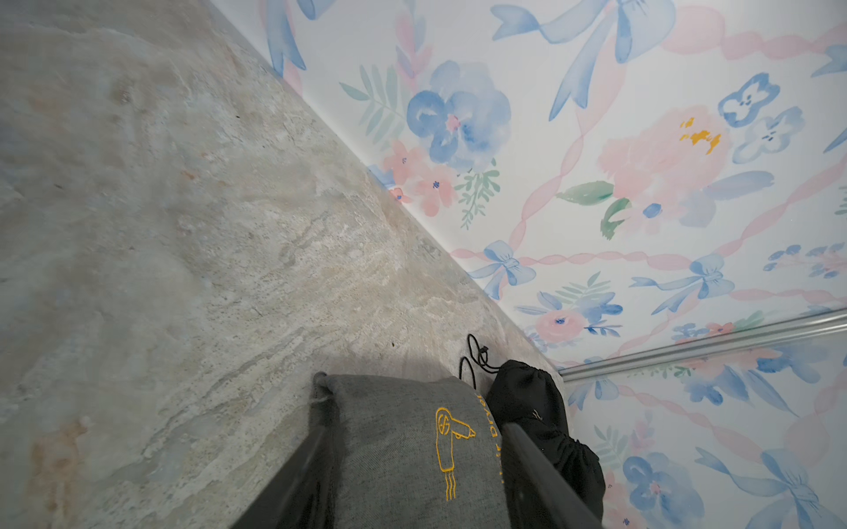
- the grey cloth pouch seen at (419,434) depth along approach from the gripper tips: 12.5 centimetres
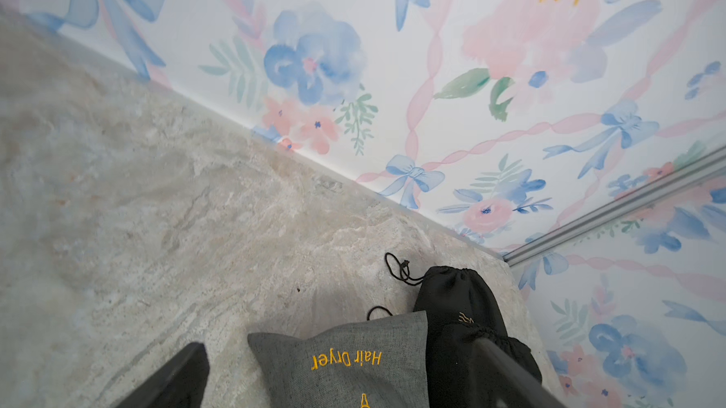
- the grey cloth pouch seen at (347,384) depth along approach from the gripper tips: 9.1 centimetres
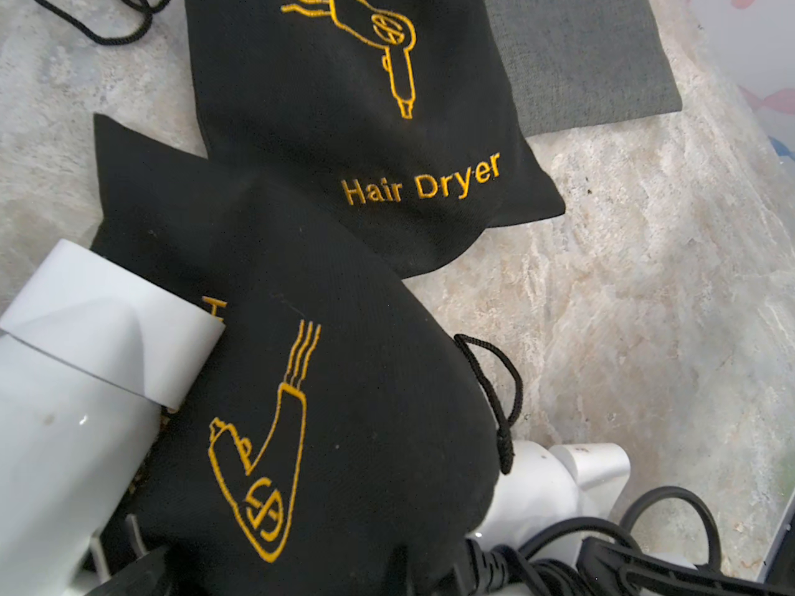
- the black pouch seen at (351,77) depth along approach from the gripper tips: 15.3 centimetres
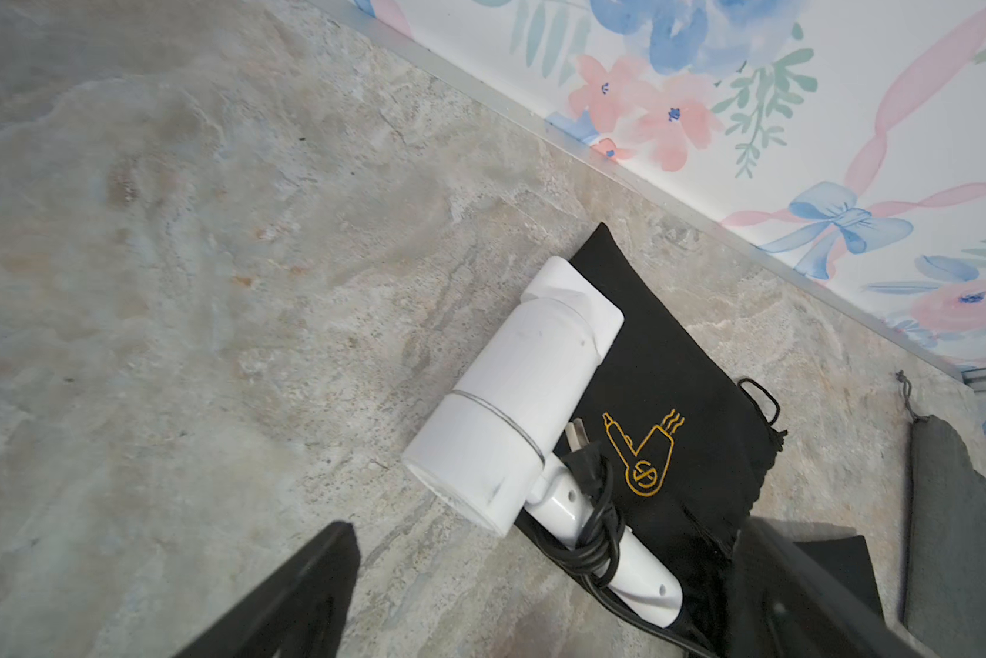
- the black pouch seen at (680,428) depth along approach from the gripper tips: 18.3 centimetres
